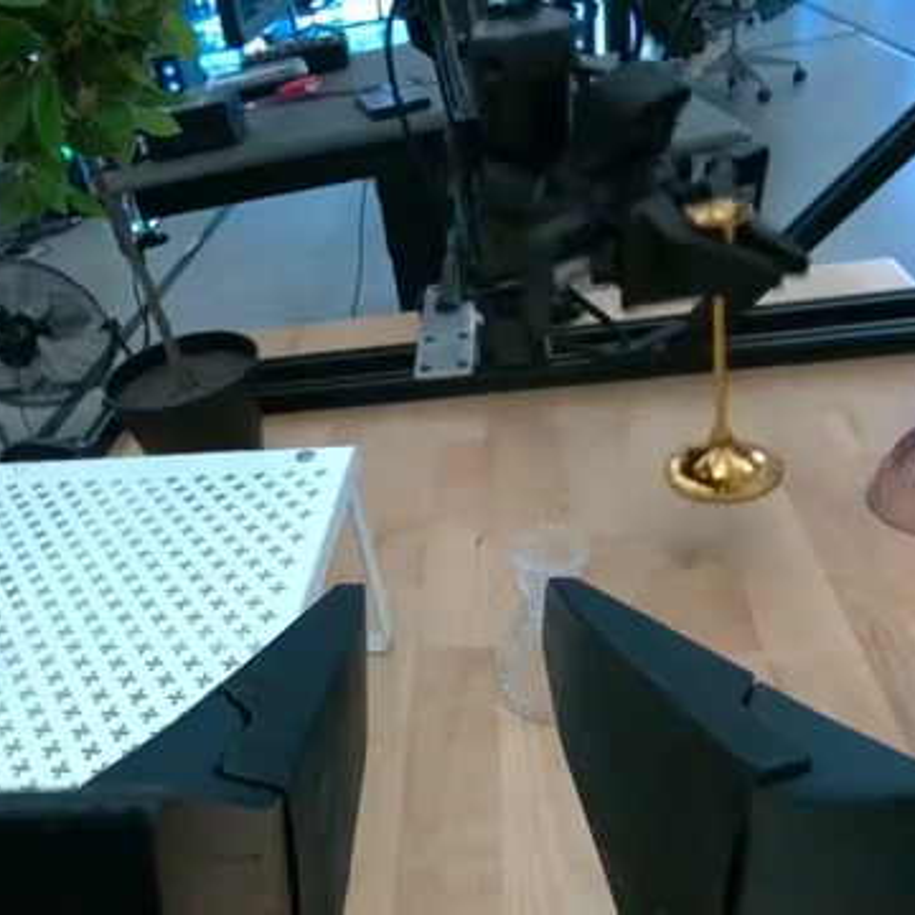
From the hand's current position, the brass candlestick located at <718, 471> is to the right.
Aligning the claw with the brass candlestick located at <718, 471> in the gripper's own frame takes 19.1 centimetres to the right and 11.2 centimetres down.
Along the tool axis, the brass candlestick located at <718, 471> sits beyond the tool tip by 35.7 centimetres.
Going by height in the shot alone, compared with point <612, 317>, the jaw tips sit lower.
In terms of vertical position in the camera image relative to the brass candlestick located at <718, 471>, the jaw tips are further down.
